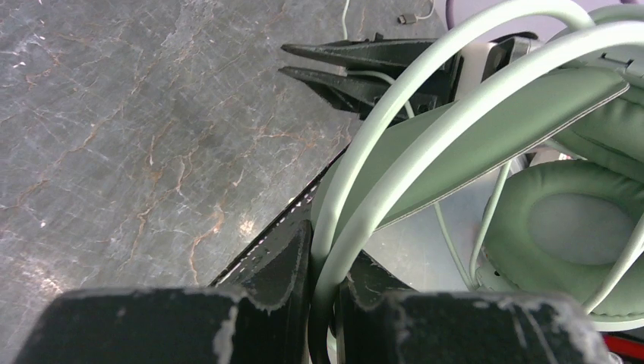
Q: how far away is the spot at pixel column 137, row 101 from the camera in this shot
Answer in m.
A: around 0.358 m
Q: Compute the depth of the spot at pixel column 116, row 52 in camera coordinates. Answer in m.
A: around 0.349 m
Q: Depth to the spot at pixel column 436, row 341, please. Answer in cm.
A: around 3.1 cm
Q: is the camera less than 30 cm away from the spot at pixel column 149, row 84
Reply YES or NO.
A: NO
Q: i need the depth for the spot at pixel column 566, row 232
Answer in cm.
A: around 18.2 cm
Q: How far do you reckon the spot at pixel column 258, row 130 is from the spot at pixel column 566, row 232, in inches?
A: around 13.9 in
